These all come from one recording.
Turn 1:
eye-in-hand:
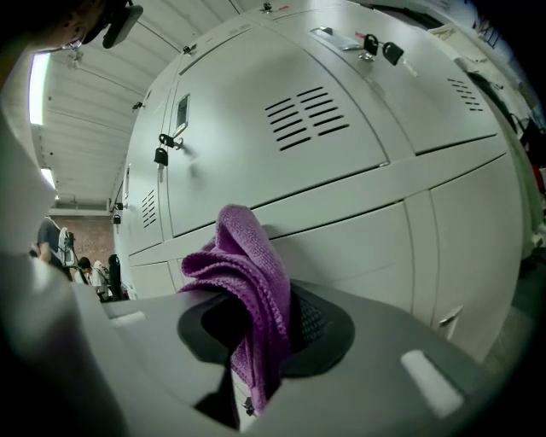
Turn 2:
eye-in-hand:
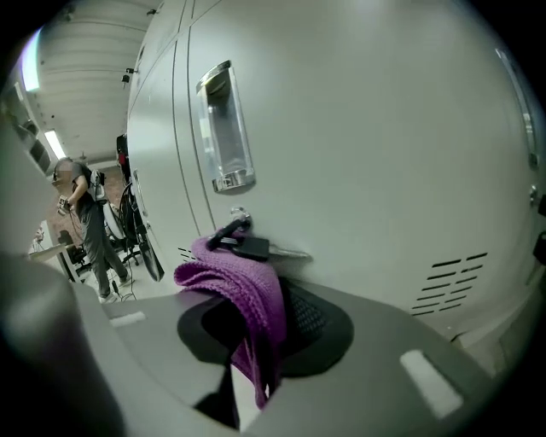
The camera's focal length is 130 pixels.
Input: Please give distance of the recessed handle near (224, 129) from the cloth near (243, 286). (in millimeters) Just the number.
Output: 110
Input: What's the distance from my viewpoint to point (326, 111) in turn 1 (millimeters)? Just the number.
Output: 96
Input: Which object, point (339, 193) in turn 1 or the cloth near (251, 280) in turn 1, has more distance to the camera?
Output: point (339, 193) in turn 1
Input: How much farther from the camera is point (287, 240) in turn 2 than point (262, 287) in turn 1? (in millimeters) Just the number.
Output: 24
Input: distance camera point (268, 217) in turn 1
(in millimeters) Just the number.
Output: 113
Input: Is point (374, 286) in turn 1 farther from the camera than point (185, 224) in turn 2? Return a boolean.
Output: False
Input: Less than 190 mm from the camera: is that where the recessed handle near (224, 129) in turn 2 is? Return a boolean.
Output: True
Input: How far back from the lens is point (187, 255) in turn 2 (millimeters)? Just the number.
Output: 177
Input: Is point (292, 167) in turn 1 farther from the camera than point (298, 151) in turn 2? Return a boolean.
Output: True
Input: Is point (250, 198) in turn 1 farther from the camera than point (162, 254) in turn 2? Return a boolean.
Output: False
